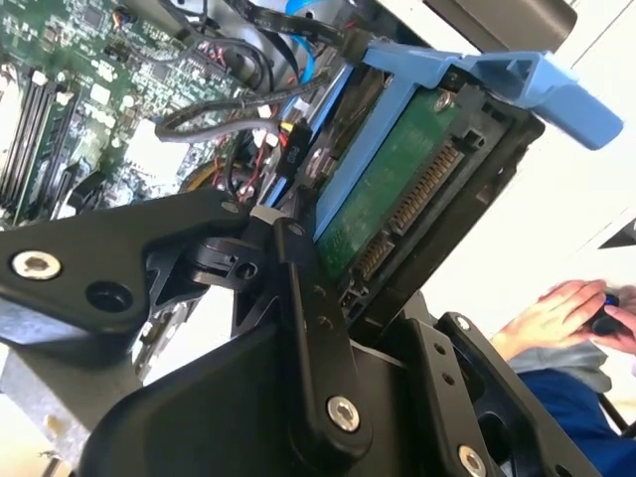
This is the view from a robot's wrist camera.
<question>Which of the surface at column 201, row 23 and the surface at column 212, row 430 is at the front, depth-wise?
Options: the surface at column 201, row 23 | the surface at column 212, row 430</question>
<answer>the surface at column 212, row 430</answer>
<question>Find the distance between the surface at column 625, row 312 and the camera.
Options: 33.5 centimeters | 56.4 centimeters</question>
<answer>56.4 centimeters</answer>
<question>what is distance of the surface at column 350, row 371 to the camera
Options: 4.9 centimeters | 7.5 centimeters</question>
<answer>7.5 centimeters</answer>
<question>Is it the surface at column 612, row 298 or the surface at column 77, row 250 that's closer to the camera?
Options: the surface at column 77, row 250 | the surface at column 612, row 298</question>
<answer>the surface at column 77, row 250</answer>
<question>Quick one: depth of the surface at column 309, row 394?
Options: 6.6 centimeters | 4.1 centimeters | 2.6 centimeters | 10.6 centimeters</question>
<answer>6.6 centimeters</answer>
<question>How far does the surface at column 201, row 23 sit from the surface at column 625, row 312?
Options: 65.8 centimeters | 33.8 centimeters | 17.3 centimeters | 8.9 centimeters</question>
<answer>65.8 centimeters</answer>
